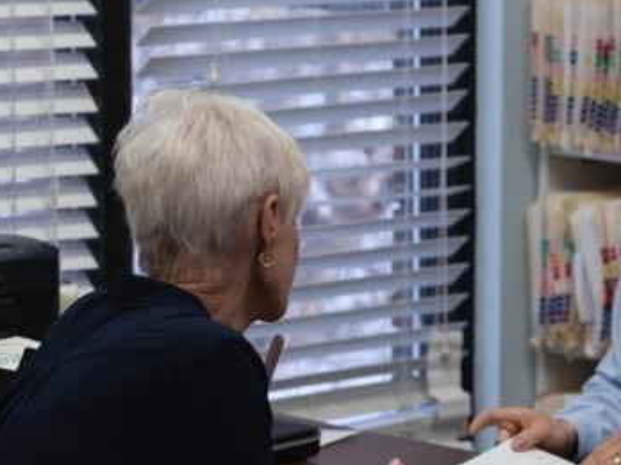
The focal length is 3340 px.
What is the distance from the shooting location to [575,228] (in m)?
6.90

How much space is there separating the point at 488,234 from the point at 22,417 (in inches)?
157

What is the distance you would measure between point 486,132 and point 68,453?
4.01 m

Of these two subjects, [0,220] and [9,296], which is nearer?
[9,296]

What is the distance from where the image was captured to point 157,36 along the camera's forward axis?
636cm

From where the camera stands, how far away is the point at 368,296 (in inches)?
279

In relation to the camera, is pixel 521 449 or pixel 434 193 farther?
pixel 434 193

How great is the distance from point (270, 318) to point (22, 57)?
2.48m

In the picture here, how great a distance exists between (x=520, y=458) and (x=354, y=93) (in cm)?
254

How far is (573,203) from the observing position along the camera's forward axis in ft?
22.9

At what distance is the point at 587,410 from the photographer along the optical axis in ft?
16.5

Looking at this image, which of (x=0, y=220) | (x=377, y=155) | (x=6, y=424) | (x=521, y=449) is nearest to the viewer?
(x=6, y=424)

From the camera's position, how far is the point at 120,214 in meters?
6.30

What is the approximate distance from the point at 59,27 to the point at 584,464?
2102mm

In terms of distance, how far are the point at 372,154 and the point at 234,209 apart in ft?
11.8

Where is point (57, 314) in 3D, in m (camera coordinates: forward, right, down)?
(5.20, -0.39, 0.13)

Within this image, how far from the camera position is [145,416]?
3.25 meters

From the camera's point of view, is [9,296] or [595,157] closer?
[9,296]

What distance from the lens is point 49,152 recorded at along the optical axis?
610 centimetres

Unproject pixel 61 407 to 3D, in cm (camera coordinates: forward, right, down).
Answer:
(327, -24, 17)

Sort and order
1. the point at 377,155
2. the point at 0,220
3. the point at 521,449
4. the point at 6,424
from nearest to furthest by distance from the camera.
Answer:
the point at 6,424 → the point at 521,449 → the point at 0,220 → the point at 377,155

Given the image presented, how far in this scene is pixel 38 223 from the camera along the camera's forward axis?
241 inches

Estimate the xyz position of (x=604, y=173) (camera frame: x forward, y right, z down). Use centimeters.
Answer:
(738, 65, -13)
